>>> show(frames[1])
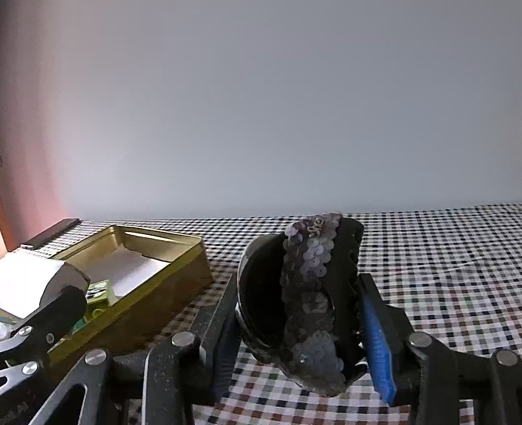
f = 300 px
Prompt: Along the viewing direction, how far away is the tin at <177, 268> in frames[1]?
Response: 289 millimeters.

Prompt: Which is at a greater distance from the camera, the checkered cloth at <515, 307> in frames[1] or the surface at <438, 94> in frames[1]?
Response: The surface at <438, 94> in frames[1].

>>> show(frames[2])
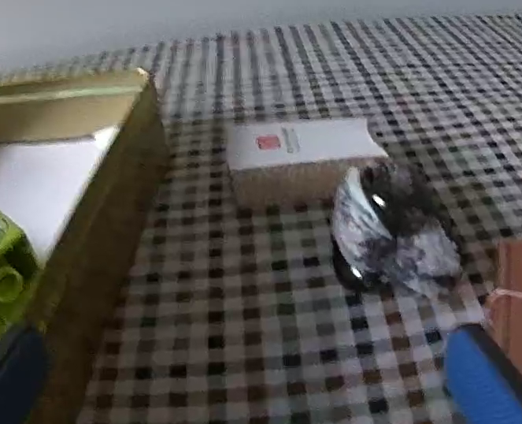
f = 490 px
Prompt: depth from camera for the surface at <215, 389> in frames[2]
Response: 160 millimeters.

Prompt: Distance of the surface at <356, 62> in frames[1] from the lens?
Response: 400 millimeters.

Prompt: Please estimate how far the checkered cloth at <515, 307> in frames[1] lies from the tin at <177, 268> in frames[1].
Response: 328 millimeters.

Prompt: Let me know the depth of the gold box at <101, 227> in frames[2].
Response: 178 millimeters.

